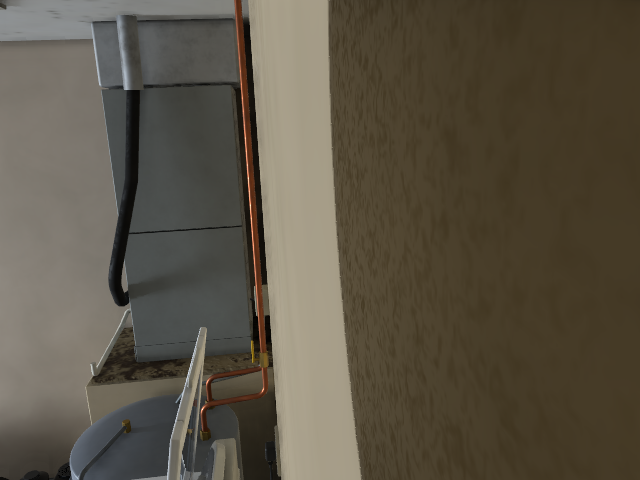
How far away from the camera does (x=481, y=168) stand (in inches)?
18.65

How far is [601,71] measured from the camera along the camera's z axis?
0.302 meters

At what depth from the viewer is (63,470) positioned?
2.688 metres

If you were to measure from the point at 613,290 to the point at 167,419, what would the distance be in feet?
6.977

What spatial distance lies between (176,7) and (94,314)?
178.1 cm

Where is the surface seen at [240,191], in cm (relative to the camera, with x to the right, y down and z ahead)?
(-38.5, -23.5, 249.6)

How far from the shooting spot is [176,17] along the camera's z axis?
2186 mm

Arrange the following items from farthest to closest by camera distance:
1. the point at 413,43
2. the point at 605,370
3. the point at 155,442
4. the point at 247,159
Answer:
the point at 155,442 > the point at 247,159 > the point at 413,43 > the point at 605,370

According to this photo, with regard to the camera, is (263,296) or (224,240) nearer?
(263,296)

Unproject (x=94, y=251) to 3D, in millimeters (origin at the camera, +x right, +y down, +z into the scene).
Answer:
(-1251, 64, 2858)

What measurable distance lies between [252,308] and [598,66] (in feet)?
9.324

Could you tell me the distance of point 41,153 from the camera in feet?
8.895

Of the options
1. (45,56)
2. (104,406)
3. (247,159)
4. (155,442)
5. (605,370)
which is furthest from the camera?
(45,56)

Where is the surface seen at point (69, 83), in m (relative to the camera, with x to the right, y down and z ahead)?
(-1.290, -0.806, 2.652)

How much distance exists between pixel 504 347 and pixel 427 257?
212 mm

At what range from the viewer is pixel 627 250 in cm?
29.0

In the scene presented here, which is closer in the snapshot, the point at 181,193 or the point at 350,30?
the point at 350,30

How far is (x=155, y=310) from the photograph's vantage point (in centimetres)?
247.8

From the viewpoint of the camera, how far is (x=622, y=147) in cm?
28.9

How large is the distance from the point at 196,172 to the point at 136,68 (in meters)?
0.499

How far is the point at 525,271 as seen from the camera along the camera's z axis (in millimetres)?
406

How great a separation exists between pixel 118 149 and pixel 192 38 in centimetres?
58.7

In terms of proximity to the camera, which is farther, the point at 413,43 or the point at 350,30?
the point at 350,30
